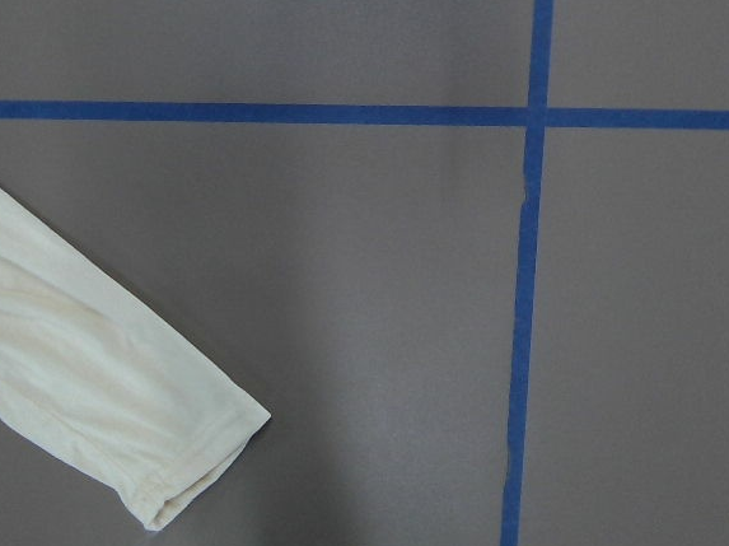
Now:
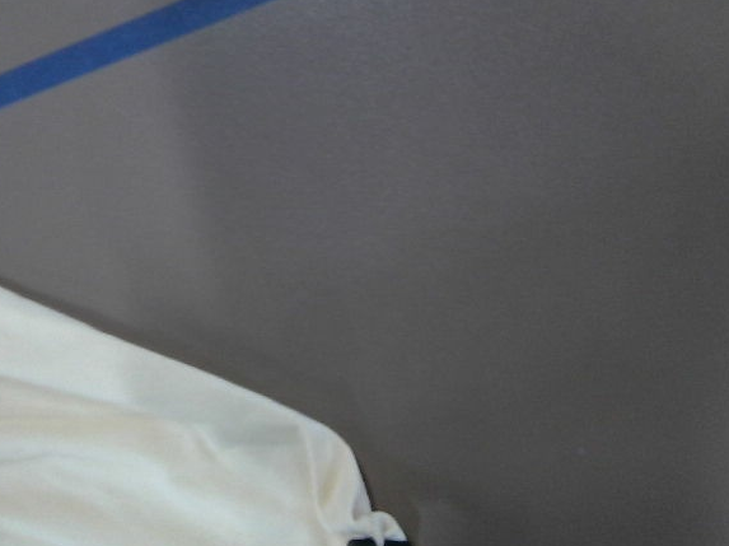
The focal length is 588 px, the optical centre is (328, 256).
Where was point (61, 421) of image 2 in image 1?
[52, 303]
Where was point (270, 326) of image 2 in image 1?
[184, 288]
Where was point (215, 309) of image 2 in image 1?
[157, 270]
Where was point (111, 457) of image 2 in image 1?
[75, 330]
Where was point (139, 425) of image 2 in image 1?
[96, 318]
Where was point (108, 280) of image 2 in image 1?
[102, 235]
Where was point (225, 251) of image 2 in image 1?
[172, 242]
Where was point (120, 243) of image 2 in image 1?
[115, 218]
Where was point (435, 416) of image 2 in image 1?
[253, 358]
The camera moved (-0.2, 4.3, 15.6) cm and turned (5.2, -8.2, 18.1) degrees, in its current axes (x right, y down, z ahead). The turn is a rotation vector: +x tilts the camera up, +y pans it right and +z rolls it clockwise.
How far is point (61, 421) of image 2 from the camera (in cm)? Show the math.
In image 1: (52, 303)
Lens distortion: small
Without the rotation = (52, 303) rotated by (-5.2, 8.2, -18.1) degrees = (179, 421)
Parallax in x = 179 - 61 = 118 px
Pixels from centre = 179 - 328 = -149 px
Depth = (focal length * move right - pixels from centre * move ahead) / parallax = (588 * (-0.2) - (-149) * 15.6) / 118 = (-117.6 - (-2324.4)) / 118 = 2206.8 / 118 = 18.7 cm
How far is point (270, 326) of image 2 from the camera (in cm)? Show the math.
In image 1: (184, 288)
Lens distortion: small
Without the rotation = (184, 288) rotated by (-5.2, 8.2, -18.1) degrees = (293, 370)
Parallax in y = 370 - 326 = 44 px
Pixels from centre = 370 - 256 = 114 px
Depth = (focal length * move down - pixels from centre * move ahead) / parallax = (588 * 4.3 - 114 * 15.6) / 44 = (2528.4 - 1778.4) / 44 = 750 / 44 = 17.0 cm
